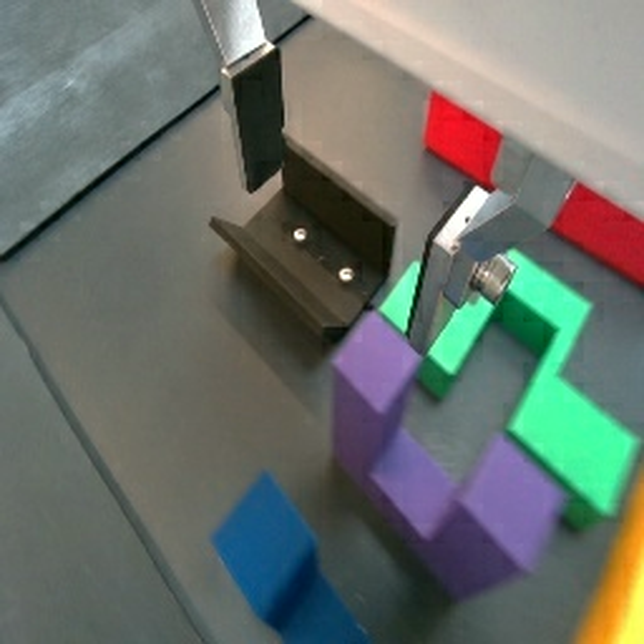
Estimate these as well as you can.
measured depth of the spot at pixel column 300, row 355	0.302 m.
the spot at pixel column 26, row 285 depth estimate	0.343 m.
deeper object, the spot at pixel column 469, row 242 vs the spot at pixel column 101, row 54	The spot at pixel column 101, row 54.
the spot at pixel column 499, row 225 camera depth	0.094 m.
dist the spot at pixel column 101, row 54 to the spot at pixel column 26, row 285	0.188 m.
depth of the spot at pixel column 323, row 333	0.270 m.
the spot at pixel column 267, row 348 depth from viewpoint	0.306 m.
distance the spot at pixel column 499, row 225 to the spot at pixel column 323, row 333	0.181 m.
